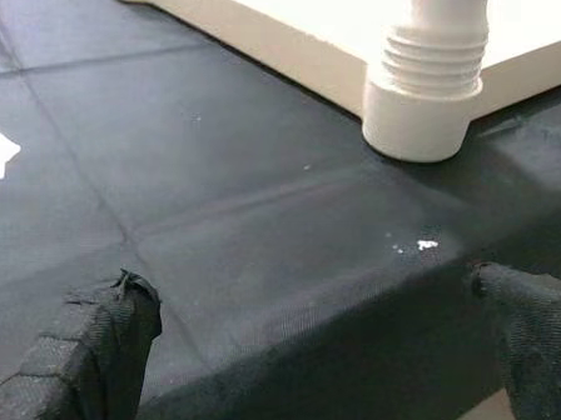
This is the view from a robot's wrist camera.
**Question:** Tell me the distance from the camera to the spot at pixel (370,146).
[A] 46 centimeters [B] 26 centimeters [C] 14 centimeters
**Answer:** [B] 26 centimeters

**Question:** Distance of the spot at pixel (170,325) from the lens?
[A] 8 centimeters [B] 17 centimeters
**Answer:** [B] 17 centimeters

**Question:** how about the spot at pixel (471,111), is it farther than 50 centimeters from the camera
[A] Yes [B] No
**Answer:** [B] No

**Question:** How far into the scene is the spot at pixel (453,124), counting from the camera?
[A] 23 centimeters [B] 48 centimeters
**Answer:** [A] 23 centimeters

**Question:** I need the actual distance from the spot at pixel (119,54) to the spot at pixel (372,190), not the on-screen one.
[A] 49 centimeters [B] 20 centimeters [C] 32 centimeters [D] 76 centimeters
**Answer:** [B] 20 centimeters

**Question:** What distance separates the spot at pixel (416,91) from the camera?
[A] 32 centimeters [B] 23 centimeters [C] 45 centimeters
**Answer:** [B] 23 centimeters

